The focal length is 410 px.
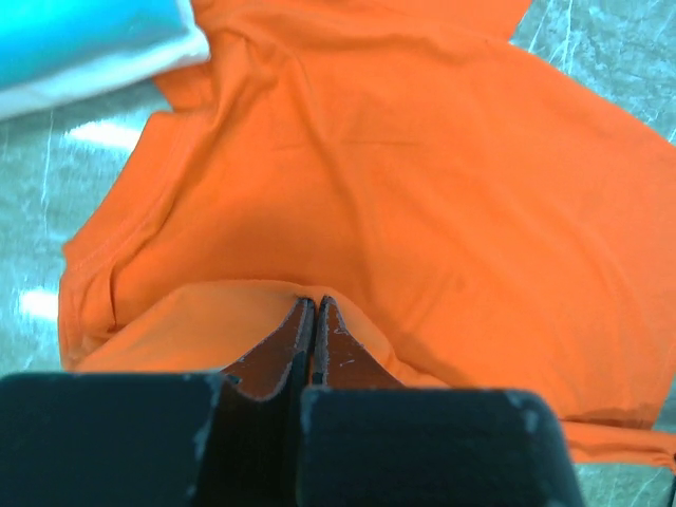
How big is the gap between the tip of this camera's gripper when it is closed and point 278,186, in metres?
0.17

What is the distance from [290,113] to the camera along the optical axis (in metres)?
0.30

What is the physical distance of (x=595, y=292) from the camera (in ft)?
1.38

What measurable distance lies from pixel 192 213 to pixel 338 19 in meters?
0.17

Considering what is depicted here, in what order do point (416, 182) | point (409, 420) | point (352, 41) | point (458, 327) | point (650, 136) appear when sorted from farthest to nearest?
point (650, 136), point (458, 327), point (416, 182), point (352, 41), point (409, 420)

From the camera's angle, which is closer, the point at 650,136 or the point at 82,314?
the point at 82,314

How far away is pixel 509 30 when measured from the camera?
344 millimetres

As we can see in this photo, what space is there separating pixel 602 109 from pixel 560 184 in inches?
3.26

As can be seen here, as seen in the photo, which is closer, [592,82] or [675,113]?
[592,82]

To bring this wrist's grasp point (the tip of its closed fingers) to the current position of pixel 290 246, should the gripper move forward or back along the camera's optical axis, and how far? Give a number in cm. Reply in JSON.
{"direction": "forward", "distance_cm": 16.5}

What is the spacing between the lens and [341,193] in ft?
1.05

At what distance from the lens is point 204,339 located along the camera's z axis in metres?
0.28

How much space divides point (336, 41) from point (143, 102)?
0.460 feet

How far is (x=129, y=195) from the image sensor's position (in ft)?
0.85

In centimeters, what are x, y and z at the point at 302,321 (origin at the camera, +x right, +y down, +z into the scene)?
(-0.9, 1.8, 11.5)

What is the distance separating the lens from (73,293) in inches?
10.66

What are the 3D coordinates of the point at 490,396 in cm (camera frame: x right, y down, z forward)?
(1.2, 1.1, 3.3)

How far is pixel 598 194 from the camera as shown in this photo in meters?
0.40

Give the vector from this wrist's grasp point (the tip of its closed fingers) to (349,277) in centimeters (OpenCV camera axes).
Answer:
(1.6, -0.1, 18.2)

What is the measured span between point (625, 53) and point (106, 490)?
0.51 m

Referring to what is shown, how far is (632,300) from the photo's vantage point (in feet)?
1.44

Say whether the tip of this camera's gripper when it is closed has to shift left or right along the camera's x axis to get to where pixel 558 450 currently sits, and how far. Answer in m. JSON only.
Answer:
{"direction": "right", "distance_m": 0.023}

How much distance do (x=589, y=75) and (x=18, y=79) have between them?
43.7 cm

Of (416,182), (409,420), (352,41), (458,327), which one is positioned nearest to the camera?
(409,420)

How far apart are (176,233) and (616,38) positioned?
428 millimetres

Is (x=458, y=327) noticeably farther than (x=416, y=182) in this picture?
Yes

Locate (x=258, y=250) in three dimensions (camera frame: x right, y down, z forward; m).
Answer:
(-0.058, -0.004, 0.307)
